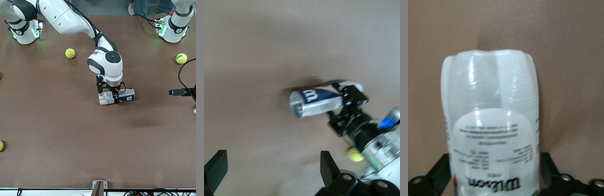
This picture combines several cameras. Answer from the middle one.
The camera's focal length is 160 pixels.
Is the gripper to the left of the tennis can seen at (315, 102) in the image? (yes/no)
yes
wrist view, how much up or down to line the jaws with the tennis can seen at (315, 102)? Reply in plain English.
Just 3.6 cm up.
